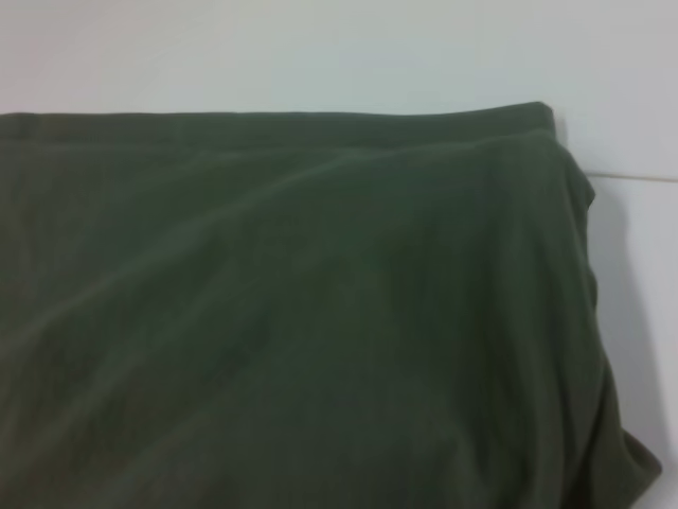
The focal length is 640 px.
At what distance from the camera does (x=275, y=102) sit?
349 millimetres

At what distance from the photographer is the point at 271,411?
0.760ft

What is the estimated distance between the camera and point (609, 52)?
13.49 inches

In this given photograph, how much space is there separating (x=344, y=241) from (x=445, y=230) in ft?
0.139

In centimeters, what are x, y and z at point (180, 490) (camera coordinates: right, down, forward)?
(-5.6, 7.9, 21.9)

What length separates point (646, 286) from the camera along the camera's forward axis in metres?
0.252

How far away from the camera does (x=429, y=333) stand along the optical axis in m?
0.242

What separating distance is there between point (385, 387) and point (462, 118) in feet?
0.493

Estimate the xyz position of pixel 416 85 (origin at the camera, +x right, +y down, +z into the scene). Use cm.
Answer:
(3.8, -9.1, 34.4)

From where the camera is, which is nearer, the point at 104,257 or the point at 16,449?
the point at 16,449

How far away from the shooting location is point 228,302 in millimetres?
262

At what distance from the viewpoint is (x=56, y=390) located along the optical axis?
25.0 centimetres

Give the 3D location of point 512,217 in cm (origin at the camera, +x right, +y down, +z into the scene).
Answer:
(6.9, -1.6, 26.5)

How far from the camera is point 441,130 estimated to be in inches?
12.38

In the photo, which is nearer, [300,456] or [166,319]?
[300,456]

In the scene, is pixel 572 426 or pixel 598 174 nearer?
pixel 572 426

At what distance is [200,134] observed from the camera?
1.110 ft

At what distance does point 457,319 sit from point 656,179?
0.118 meters

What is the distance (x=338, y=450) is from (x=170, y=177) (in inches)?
6.60

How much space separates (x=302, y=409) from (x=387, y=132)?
0.151 metres

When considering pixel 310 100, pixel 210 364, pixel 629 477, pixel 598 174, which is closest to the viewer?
pixel 629 477

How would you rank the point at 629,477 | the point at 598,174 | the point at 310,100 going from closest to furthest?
the point at 629,477 < the point at 598,174 < the point at 310,100

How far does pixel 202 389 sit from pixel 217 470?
33 mm
